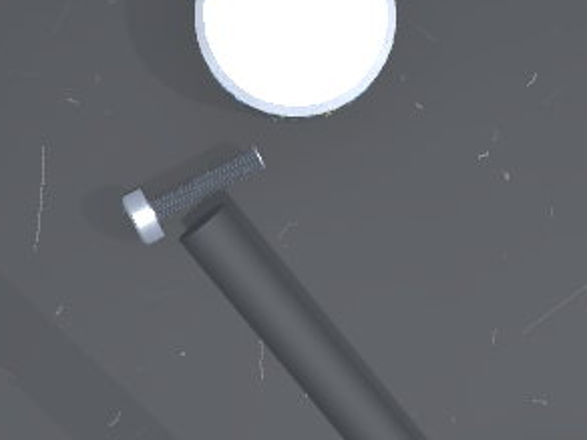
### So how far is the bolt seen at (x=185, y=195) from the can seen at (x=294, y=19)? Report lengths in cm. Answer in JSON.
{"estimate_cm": 8.9}

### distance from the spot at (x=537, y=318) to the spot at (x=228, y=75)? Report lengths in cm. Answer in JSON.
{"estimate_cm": 17.3}

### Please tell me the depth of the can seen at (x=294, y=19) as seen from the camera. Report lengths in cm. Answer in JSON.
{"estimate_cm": 90.5}

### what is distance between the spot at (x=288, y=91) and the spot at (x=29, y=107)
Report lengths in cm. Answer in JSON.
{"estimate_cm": 11.7}

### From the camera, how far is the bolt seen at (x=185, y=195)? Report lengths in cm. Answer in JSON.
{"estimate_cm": 92.0}

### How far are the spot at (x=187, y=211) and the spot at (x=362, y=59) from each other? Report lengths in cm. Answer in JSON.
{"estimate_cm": 10.3}

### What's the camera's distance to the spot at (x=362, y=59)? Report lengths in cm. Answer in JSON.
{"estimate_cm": 90.5}

